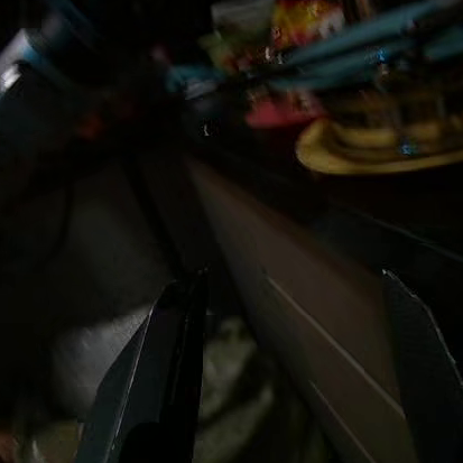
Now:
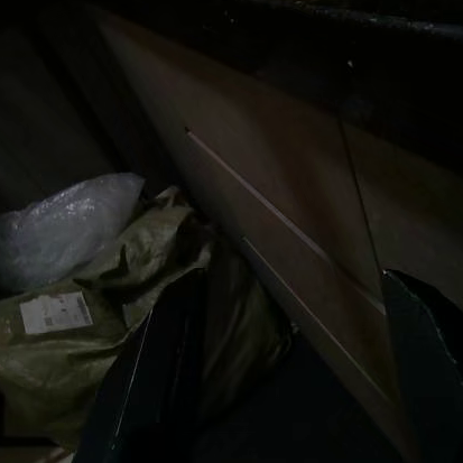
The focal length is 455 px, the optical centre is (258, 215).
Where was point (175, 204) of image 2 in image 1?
[240, 338]
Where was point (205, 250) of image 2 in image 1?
[267, 390]
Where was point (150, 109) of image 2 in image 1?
[226, 244]
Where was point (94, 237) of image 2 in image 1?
hidden
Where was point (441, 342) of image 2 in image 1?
on the gripper
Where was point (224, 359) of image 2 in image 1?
out of view
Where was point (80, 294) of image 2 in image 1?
hidden
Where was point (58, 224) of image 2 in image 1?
hidden
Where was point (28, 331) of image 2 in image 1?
hidden
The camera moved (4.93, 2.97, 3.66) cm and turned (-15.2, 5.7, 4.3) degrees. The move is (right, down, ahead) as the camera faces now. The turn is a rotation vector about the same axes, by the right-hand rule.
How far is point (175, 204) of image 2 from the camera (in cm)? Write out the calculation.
Same point in image 1: (240, 338)
Lens distortion: small
Corrected for the turn = (240, 338) rotated by (15.2, -5.7, -4.3) degrees = (200, 218)
Parallax in x = 200 - 175 = 25 px
Pixels from centre = 200 - 258 = -58 px
Depth = (focal length × move right - pixels from centre × move ahead) / parallax = (455 × 4.93 - (-58) × 3.66) / 25 = (2243.15 - (-212.28)) / 25 = 2455.43 / 25 = 98.2 cm
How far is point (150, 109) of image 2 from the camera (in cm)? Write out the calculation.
Same point in image 1: (226, 244)
Lens distortion: small
Corrected for the turn = (226, 244) rotated by (15.2, -5.7, -4.3) degrees = (177, 126)
Parallax in x = 177 - 150 = 27 px
Pixels from centre = 177 - 258 = -81 px
Depth = (focal length × move right - pixels from centre × move ahead) / parallax = (455 × 4.93 - (-81) × 3.66) / 27 = (2243.15 - (-296.46)) / 27 = 2539.61 / 27 = 94.1 cm
